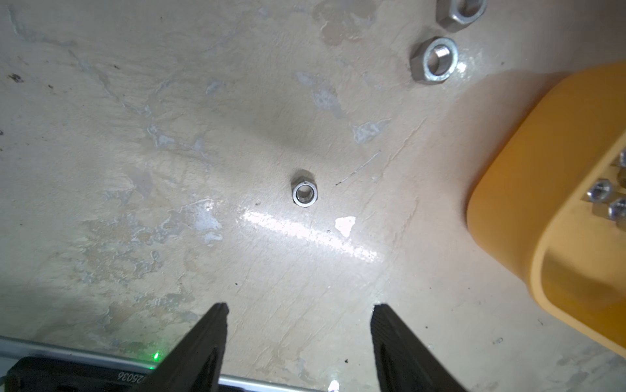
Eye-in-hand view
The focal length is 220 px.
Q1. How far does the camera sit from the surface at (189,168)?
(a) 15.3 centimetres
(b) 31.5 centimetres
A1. (a)

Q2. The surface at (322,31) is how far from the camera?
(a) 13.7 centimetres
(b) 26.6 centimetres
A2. (a)

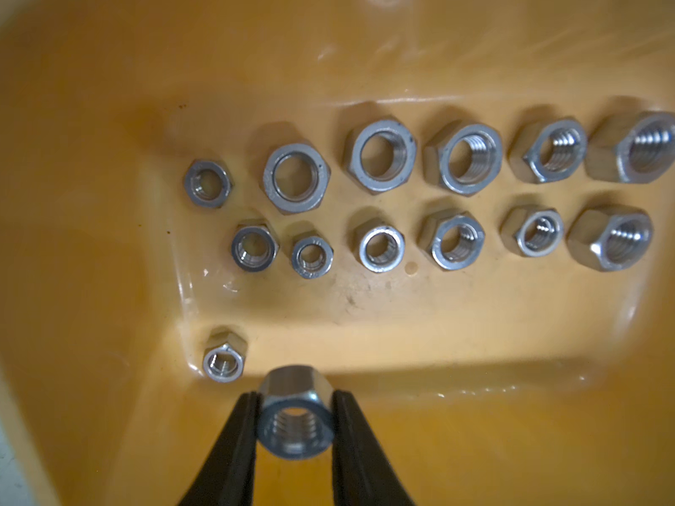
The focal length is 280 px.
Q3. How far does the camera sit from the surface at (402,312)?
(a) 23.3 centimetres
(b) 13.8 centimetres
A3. (b)

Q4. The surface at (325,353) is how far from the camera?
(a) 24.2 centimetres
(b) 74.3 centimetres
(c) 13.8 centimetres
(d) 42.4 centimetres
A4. (c)

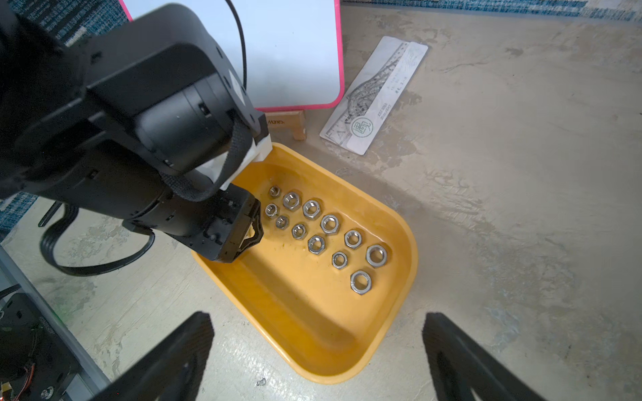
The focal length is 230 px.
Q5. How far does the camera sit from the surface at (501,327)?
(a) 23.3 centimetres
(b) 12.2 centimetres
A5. (a)

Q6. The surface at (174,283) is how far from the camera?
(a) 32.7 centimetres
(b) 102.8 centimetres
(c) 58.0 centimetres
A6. (a)

